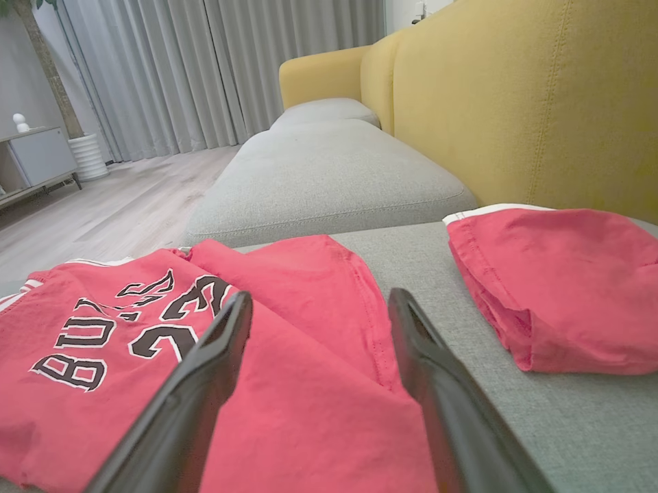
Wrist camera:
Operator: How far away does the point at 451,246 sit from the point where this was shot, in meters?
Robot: about 0.285m
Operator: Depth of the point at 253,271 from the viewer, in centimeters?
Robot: about 28.8cm
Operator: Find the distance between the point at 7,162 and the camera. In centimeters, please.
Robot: about 208.1cm
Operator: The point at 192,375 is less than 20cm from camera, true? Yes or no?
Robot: yes
